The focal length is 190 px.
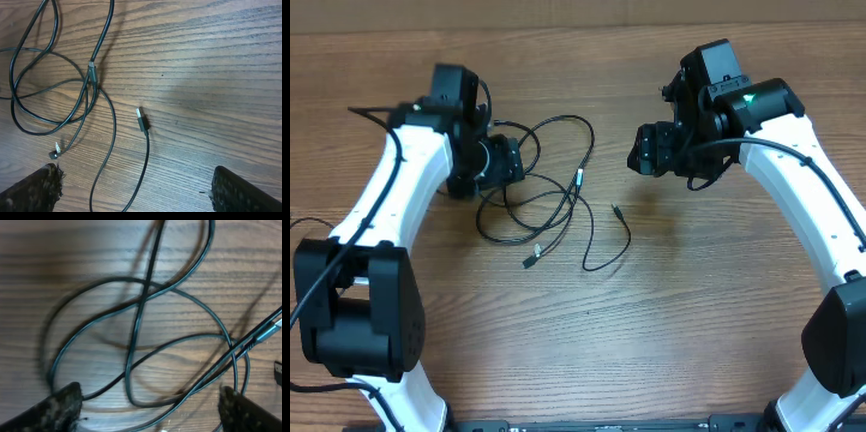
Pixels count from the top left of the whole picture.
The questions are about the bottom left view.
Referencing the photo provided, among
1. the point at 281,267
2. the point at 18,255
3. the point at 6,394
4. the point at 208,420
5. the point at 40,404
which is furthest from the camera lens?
the point at 208,420

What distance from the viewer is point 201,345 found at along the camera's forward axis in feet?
0.61

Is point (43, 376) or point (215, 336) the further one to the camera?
point (215, 336)

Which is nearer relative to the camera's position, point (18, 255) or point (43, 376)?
point (18, 255)

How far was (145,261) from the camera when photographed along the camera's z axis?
0.497 ft

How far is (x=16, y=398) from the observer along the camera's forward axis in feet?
0.53

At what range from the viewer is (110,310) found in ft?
0.52

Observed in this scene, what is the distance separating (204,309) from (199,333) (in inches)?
0.96

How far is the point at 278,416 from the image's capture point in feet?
0.81

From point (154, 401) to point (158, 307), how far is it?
0.314ft

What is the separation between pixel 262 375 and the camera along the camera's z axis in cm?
21.7

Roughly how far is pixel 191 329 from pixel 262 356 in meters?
0.10

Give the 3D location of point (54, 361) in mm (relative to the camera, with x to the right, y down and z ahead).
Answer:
(-70, 29, 159)

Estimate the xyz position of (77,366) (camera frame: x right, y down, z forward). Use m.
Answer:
(-0.054, 0.035, 0.165)

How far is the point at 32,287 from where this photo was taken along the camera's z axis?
0.14 metres

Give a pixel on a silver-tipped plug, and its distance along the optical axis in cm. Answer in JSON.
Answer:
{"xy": [274, 329], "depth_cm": 16.5}

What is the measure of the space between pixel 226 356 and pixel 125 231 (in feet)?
0.49

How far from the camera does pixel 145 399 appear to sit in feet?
0.62
